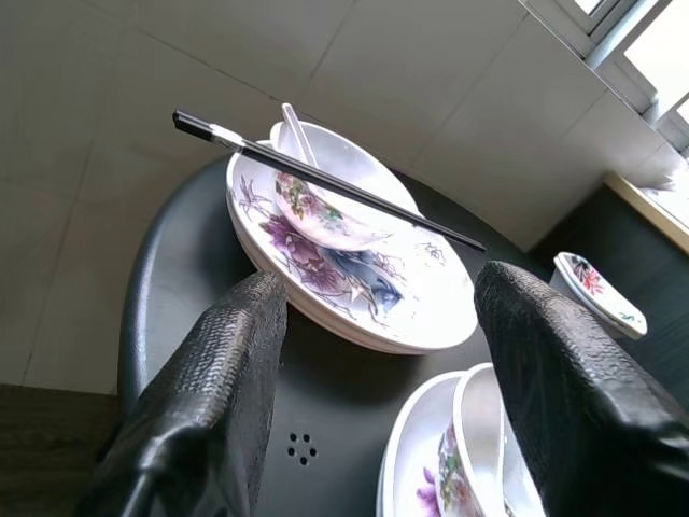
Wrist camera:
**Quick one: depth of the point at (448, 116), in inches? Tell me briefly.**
The range from the camera to the point at (448, 116) is 23.1 in.

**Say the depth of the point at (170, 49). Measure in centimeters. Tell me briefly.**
From where the picture was taken, the point at (170, 49) is about 45.2 cm away.

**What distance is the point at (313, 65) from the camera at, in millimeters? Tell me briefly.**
In this image, the depth of the point at (313, 65) is roughly 497 mm.

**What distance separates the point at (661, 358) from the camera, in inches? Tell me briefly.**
The point at (661, 358) lies at roughly 24.0 in from the camera.

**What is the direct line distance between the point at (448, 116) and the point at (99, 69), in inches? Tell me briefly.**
distance from the point at (448, 116) to the point at (99, 69) is roughly 16.5 in

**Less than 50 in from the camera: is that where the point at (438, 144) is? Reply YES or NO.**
YES.

